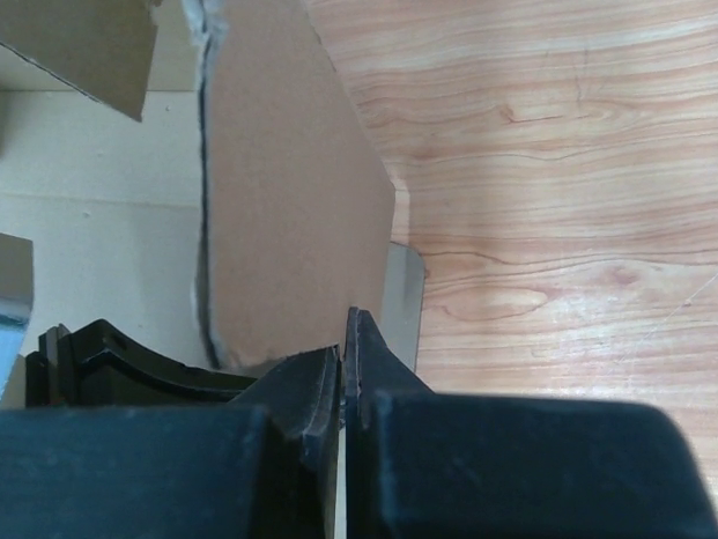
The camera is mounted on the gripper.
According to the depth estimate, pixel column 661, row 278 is 20.4cm from the camera.
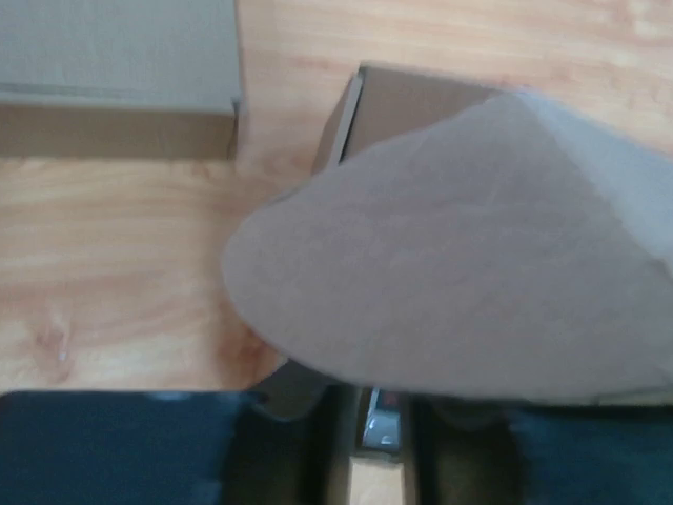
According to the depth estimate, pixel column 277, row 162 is 27.7cm from the camera.
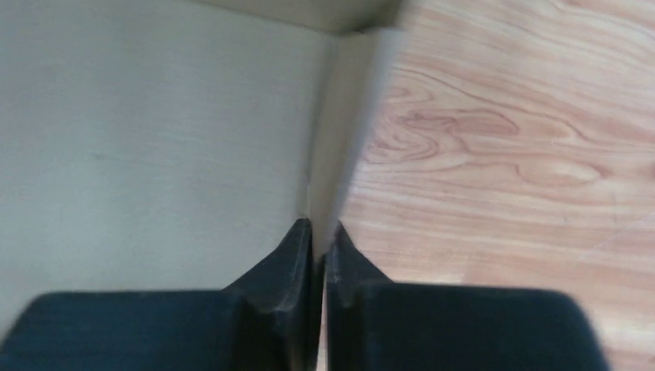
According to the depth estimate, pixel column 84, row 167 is 14.4cm from the camera.
